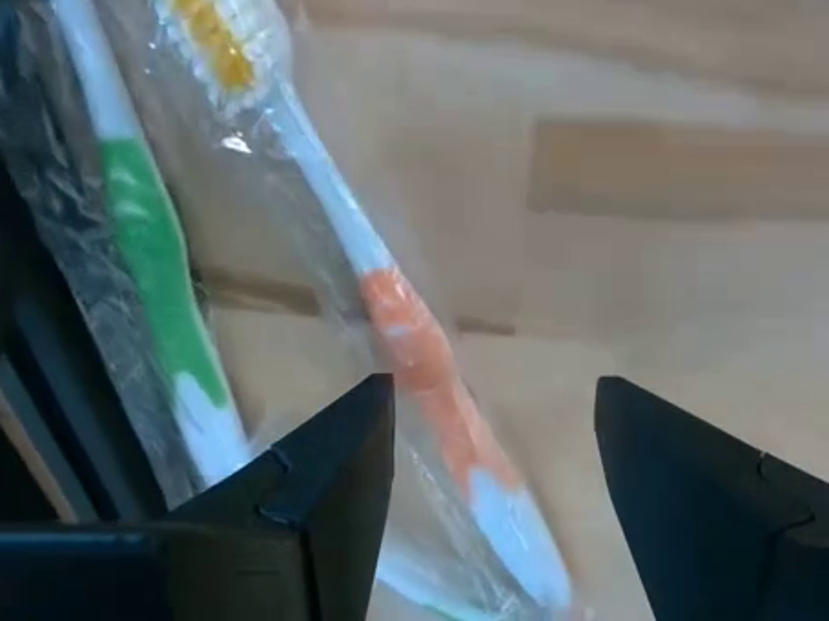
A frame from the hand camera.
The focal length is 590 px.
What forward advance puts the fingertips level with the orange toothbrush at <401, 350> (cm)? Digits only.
0.6
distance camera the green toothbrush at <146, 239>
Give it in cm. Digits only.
10.2
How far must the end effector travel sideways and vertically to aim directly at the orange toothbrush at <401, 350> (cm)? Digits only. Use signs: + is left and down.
(+1.7, -0.8)
